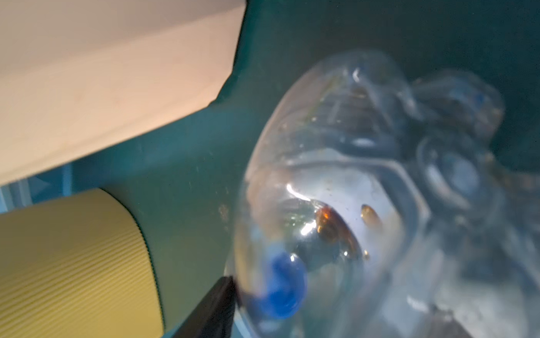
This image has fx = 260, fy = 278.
At what distance from the camera does the spot at (490, 159) appear?
3.1 inches
Please verify whether the lens is less than 8 inches from the spot at (98, 322).
No
Next: depth of the spot at (104, 320) minus depth of the spot at (65, 16).
10.3 inches
So how far away from us is the spot at (75, 143) in this picture?
4.8 inches
At what distance from the camera does the spot at (32, 262) appear?
12.2 inches
How far does the camera sit from the spot at (36, 84)?
3.5 inches
